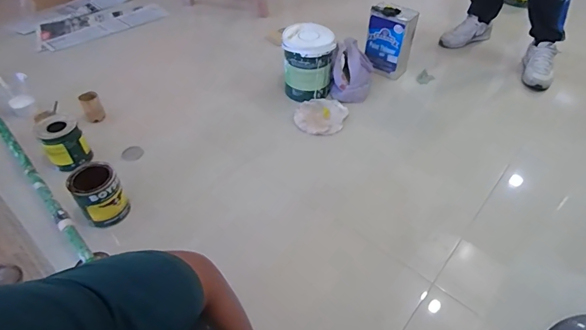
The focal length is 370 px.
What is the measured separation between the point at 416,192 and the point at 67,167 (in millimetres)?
989

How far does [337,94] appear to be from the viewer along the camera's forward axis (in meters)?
1.287

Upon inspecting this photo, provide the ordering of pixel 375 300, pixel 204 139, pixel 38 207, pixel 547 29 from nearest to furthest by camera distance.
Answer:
1. pixel 375 300
2. pixel 38 207
3. pixel 204 139
4. pixel 547 29

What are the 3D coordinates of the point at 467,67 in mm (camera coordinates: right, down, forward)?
(797, -446, 1647)

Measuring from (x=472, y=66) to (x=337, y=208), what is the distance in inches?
46.22

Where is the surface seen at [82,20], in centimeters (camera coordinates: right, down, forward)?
(-96.6, -66.9, 172.7)

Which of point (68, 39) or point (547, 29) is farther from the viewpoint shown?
point (68, 39)

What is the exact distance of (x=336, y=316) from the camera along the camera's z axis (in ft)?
2.722

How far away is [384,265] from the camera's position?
84.2cm

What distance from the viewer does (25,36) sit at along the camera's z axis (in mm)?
1645

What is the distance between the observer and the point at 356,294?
83.7 centimetres

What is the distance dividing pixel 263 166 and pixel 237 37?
1.056 metres

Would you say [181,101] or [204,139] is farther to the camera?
[181,101]

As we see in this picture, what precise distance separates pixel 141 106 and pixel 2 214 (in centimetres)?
51.4

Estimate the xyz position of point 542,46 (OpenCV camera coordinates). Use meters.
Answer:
(0.952, -0.451, 1.360)

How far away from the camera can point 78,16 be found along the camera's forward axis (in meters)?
1.746

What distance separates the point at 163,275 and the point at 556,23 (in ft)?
5.195

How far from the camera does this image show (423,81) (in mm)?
1397

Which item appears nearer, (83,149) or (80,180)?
(80,180)

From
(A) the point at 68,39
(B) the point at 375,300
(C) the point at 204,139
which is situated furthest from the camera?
(A) the point at 68,39

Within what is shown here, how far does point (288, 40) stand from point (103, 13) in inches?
43.32

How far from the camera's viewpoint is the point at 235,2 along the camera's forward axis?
1955 millimetres

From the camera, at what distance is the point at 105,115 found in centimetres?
126.2
